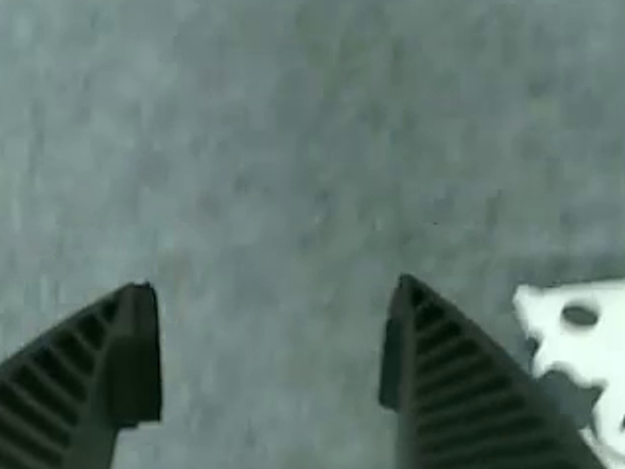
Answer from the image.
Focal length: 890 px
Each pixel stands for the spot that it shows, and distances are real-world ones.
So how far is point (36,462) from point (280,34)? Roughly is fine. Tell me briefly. About 27 centimeters apart.
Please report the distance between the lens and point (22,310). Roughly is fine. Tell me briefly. It's roughly 32 centimeters from the lens.
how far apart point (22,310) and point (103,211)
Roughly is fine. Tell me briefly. That's roughly 5 centimeters.
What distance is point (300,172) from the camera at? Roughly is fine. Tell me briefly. 33 centimeters, roughly.
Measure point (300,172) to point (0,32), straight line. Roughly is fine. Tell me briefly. Roughly 13 centimeters.
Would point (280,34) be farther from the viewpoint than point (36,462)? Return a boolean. true
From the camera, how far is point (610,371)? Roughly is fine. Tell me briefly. Around 31 centimeters.
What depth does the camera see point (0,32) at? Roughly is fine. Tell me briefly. The depth is 34 centimeters.
